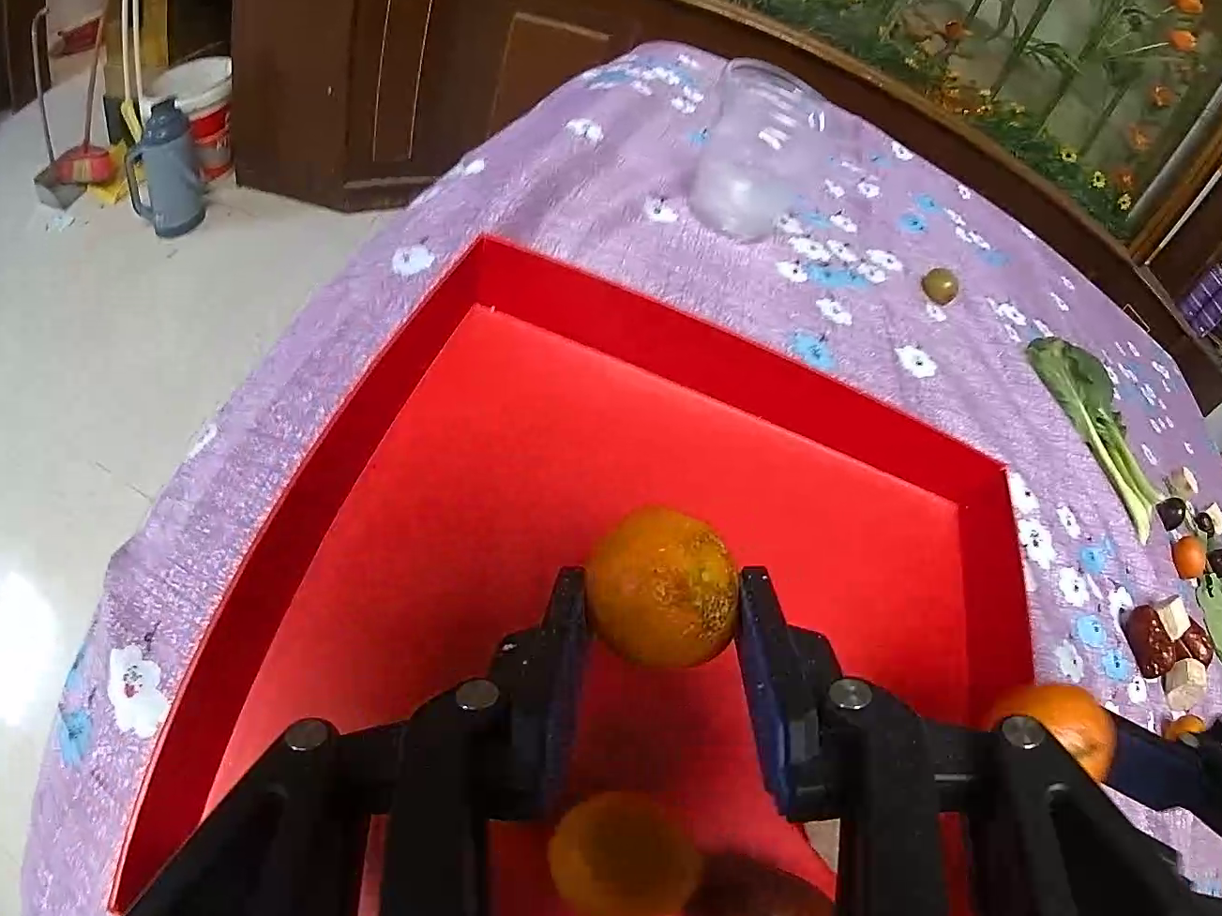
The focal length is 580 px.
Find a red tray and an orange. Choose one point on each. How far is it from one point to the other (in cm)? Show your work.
Red tray: pixel (543, 399), depth ≈ 19.9 cm
Orange: pixel (663, 581), depth ≈ 10.2 cm
Difference across the image ≈ 5.7 cm
Depth difference = 19.9 - 10.2 = 9.7 cm
Straight-line distance = sqrt(difference across the image^2 + depth difference^2) = sqrt(5.7^2 + 9.7^2) = 11.3 cm
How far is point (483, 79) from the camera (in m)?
1.122
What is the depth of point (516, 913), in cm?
10.2
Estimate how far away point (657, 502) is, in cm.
19.0
